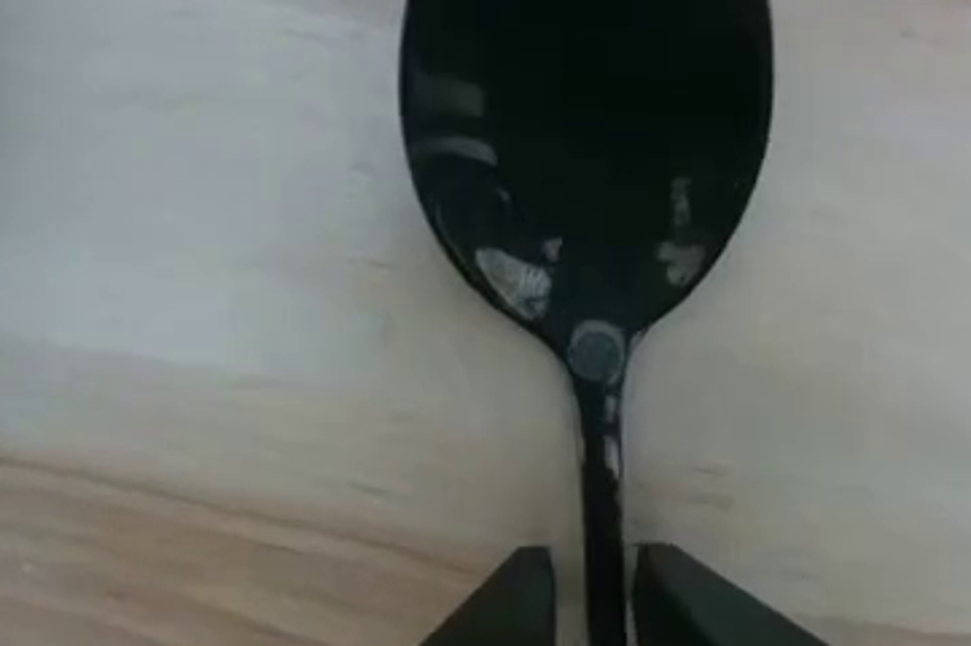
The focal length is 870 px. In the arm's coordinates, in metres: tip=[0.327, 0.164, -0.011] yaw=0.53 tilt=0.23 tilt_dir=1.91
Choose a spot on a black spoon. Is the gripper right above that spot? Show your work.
Black spoon: pixel (590, 187)
Spot straight below the gripper: (605, 588)
Error right in the picture ≈ -0.003 m
Error up in the picture ≈ 0.048 m
Picture right, in the arm's axes = (cos(yaw), sin(yaw)) = (cos(0.53), sin(0.53)) = (0.863, 0.506)
Picture up, in the arm's axes = (-sin(yaw), cos(yaw)) = (-0.506, 0.863)
Move = error right × picture right + error up × picture up = -0.003 × (0.863, 0.506) + 0.048 × (-0.506, 0.863) = (-0.027, 0.040) m
Goal = tip + move = (0.327, 0.164) + (-0.027, 0.040) = (0.300, 0.204) m
Length of the move = √((-0.027)² + 0.040²) = 0.048 m
Lined up (within 0.02 m)? 0.048 ≥ 0.02, so no
